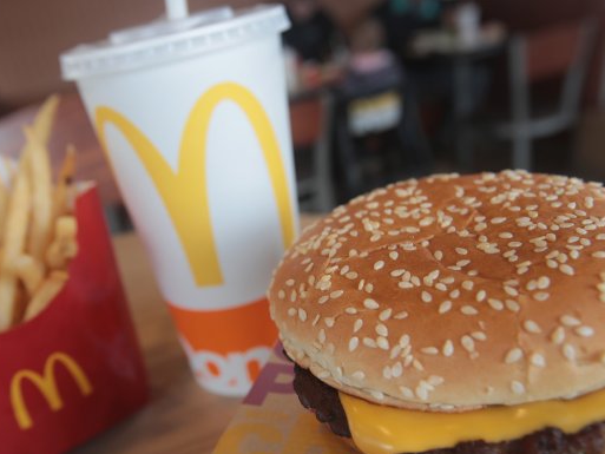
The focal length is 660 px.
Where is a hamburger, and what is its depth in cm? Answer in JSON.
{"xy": [494, 327], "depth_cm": 16.4}
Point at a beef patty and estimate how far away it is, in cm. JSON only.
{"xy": [506, 453], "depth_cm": 16.8}
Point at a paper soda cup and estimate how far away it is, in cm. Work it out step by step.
Position in the image: (203, 172)
Edges: (175, 20), (242, 392)
Size in pixels = sqrt((242 - 175)^2 + (392 - 20)^2) = 378 px
Physical size ≈ 13.3 cm
Depth = focal length * physical size / size in pixels = 660 * 13.3 / 378 = 23.2 cm
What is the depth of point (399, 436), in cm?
17.2
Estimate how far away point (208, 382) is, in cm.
26.3
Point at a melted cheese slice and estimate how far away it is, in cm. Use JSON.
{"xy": [524, 420], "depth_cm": 16.6}
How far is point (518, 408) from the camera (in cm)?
16.6
